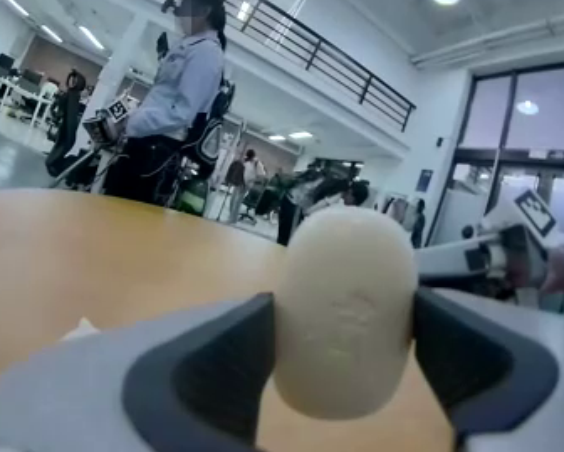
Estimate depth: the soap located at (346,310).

0.09 metres

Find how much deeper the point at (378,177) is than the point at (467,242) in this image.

4.03 metres

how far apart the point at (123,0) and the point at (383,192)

4.77 metres

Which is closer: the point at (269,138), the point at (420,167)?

the point at (420,167)

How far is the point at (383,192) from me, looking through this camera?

4.07 metres

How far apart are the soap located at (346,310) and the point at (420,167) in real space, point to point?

4.07 metres

